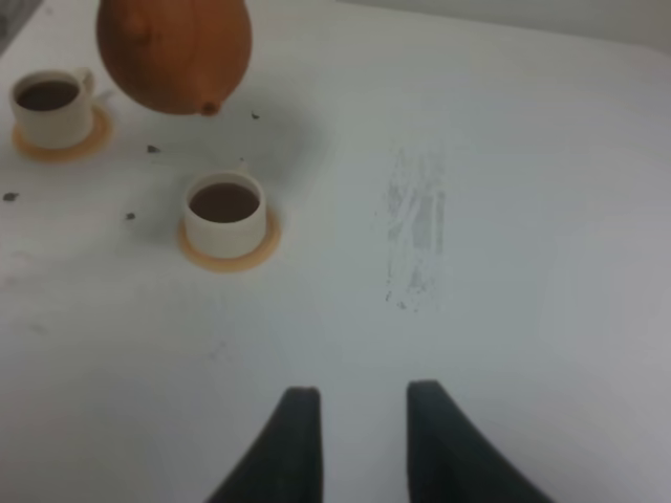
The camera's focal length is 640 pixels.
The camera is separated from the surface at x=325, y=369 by 41 centimeters.
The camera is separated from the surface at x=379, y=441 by 38 centimeters.
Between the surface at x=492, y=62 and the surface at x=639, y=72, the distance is 15 centimeters.
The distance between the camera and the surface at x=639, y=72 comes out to 66 centimeters.
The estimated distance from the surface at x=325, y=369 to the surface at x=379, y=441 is 6 centimeters.
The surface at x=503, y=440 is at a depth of 39 centimeters.
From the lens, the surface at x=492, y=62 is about 65 centimeters away.
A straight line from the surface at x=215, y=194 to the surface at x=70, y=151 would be 14 centimeters long.
